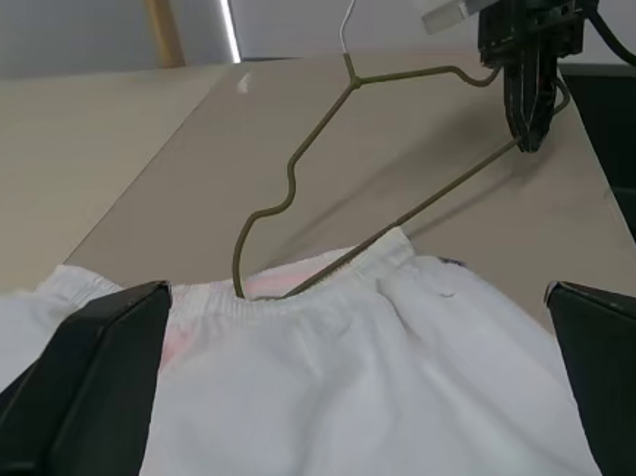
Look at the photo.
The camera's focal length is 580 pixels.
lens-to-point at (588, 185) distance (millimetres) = 432
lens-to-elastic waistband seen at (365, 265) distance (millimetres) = 383
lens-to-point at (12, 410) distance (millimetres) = 63
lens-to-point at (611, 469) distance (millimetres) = 86
